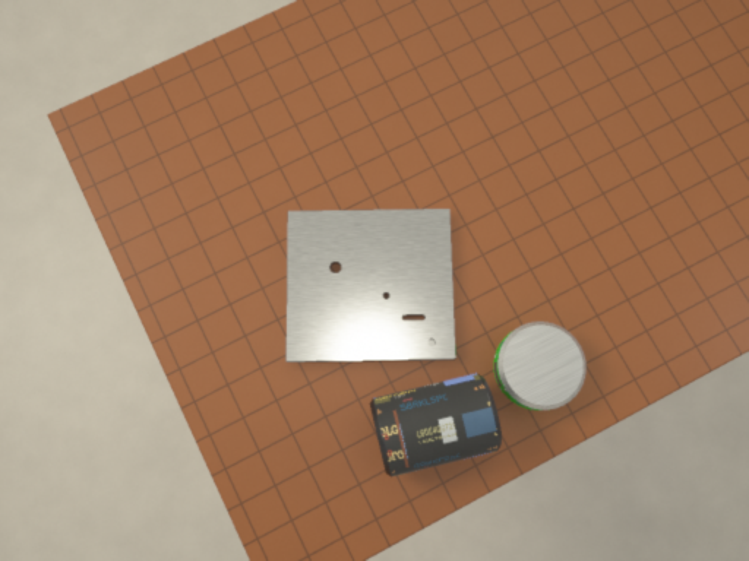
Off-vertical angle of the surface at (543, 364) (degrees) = 90
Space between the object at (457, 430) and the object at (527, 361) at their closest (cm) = 1.8
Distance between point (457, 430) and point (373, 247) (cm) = 20.6
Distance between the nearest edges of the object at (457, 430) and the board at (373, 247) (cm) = 2.5
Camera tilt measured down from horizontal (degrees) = 78
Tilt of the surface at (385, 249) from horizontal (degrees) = 0
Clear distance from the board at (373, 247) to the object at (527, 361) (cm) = 3.9
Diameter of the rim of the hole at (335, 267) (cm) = 1.3
